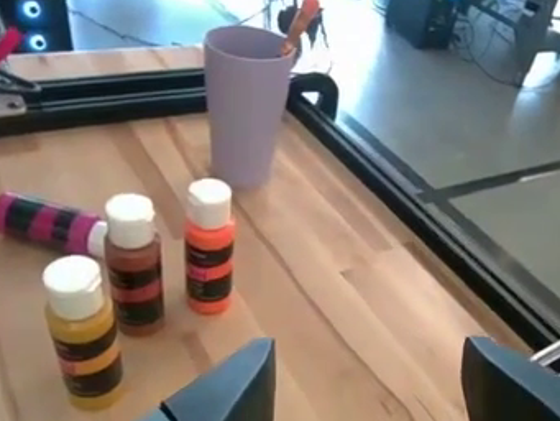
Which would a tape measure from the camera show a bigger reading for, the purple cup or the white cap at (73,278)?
the purple cup
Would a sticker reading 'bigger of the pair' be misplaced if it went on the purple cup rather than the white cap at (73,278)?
no
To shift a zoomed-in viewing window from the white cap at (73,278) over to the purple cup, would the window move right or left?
right
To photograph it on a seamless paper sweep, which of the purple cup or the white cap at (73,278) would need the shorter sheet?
the white cap
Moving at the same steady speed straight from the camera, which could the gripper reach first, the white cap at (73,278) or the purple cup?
the white cap
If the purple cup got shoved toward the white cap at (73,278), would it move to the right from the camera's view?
no
